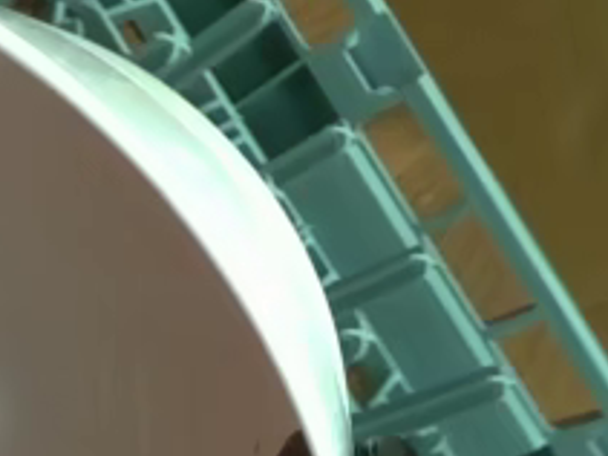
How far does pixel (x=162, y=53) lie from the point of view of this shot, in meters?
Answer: 0.376 meters
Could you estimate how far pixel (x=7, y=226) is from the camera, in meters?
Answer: 0.125 meters
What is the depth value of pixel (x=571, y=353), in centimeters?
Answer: 37.6 centimeters
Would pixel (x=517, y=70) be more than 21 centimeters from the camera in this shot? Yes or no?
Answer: yes
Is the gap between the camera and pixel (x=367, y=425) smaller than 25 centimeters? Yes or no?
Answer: no
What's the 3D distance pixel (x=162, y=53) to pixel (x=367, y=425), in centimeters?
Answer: 17.8 centimeters
